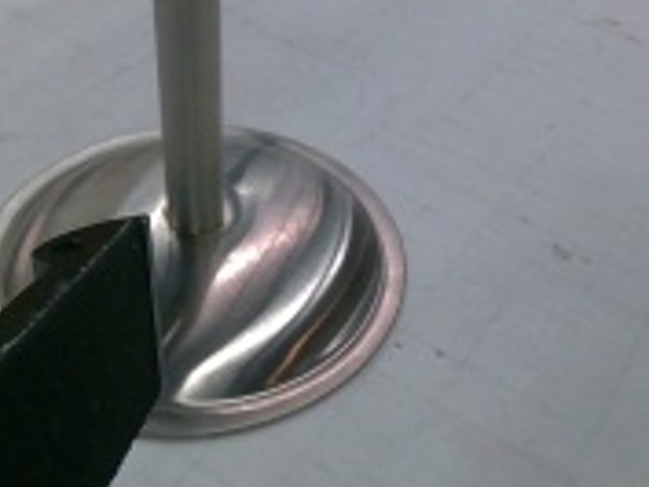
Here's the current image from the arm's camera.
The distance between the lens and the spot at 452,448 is 9.6 inches.
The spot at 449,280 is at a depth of 11.6 inches.
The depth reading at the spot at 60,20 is 15.8 inches.
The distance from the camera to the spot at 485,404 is 10.1 inches.
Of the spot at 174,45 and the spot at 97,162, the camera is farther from the spot at 97,162.
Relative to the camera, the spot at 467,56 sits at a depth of 16.0 inches.
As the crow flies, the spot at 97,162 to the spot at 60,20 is 4.6 inches.
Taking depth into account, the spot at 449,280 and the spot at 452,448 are 2.8 inches apart.
